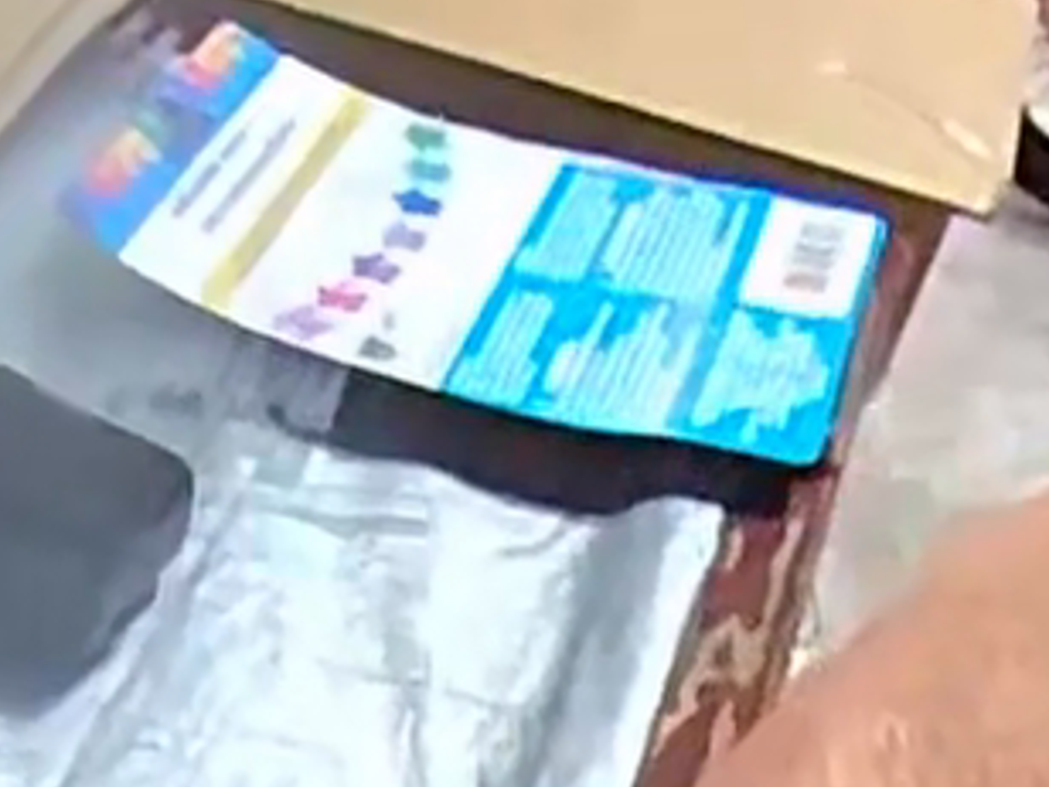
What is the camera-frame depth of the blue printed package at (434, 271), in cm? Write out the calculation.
Opposite edges: (104, 141), (852, 360)
True span across the view ≈ 19.0 cm
Span in the image = √((852 - 104)² + (360 - 141)²) = 779 px
Focal length ≈ 2240 px
Distance = focal length · true span / span in the image = 2240 · 19.0 / 779 = 54.6 cm
